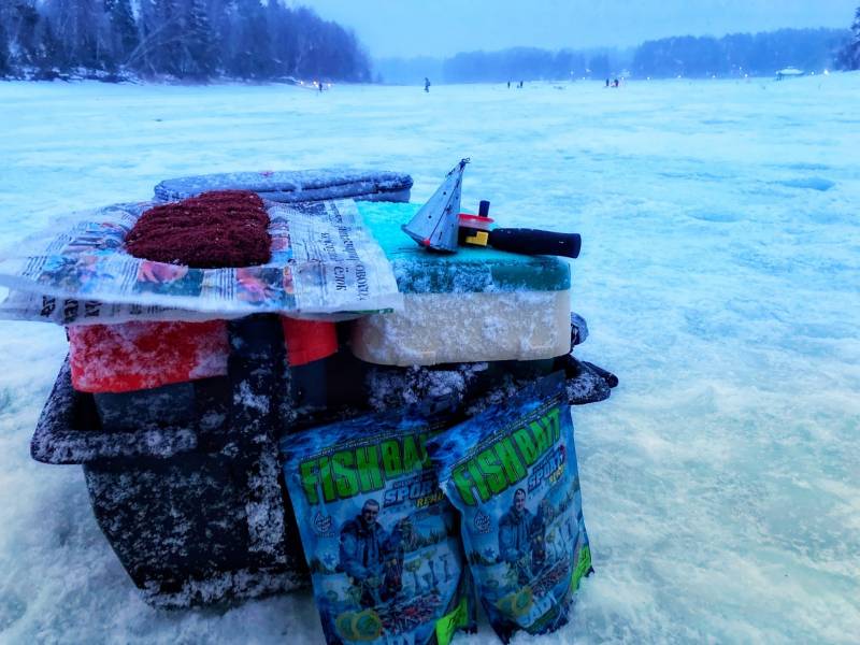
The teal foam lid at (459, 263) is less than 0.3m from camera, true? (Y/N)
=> N
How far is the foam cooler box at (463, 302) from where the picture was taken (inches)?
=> 31.1in
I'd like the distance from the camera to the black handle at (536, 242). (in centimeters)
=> 80.7cm
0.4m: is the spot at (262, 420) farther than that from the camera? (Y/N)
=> Y
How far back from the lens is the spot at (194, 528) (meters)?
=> 0.794m
